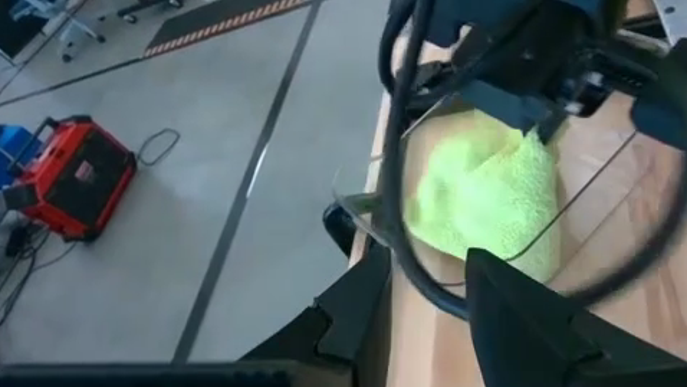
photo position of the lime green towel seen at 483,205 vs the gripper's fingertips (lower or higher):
Higher.
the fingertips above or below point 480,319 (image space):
Above.
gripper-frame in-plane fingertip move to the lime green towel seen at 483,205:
0.068 metres right / 0.090 metres down.
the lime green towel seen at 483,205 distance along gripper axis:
0.256 metres.
